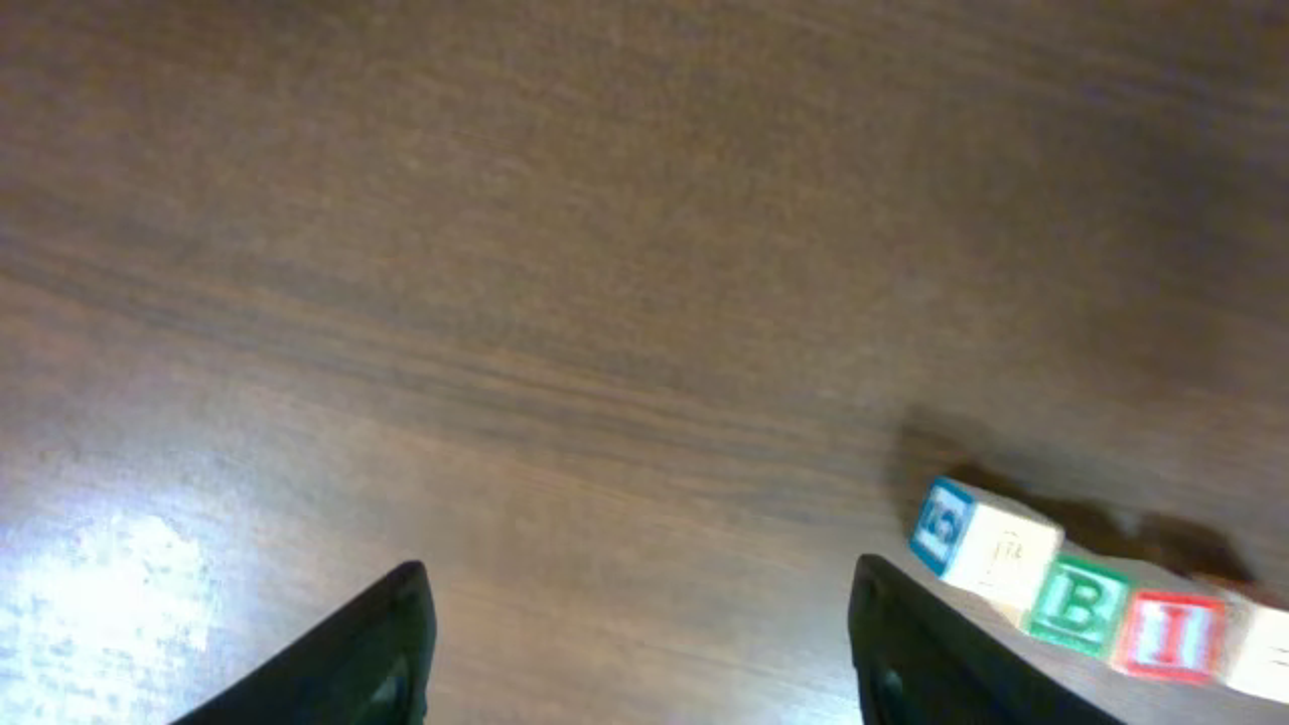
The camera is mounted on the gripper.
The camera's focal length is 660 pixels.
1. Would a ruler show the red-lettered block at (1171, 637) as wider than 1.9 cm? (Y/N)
Y
